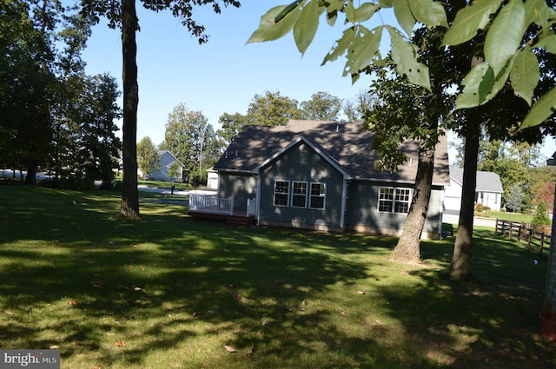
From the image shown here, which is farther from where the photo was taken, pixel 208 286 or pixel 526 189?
pixel 526 189

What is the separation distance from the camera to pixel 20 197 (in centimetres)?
2461

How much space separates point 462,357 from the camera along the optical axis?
5.28 m

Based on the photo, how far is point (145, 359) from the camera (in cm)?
423

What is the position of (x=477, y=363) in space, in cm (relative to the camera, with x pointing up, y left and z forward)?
(-234, -261, 514)

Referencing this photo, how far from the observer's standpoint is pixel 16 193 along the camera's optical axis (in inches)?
1069

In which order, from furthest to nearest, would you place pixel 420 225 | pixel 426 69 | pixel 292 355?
pixel 420 225
pixel 292 355
pixel 426 69

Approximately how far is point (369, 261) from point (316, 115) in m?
66.2

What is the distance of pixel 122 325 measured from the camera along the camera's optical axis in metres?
5.00

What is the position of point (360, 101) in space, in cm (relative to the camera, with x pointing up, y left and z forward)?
(1222, -1216, 5766)

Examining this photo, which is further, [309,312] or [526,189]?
[526,189]

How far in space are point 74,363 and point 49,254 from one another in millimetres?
4228

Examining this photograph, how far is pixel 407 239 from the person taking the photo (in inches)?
467

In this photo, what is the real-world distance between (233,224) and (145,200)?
45.5ft

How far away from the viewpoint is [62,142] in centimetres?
3553

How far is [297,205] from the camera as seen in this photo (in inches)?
923

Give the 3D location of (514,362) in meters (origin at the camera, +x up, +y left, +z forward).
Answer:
(-2.40, -3.18, 5.29)

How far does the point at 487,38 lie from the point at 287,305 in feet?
19.2

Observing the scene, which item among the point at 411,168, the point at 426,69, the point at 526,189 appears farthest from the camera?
the point at 526,189

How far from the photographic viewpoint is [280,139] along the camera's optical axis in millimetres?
27938

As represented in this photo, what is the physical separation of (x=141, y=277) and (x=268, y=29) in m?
6.41

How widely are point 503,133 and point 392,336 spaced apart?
5.04 metres

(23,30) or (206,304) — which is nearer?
(206,304)
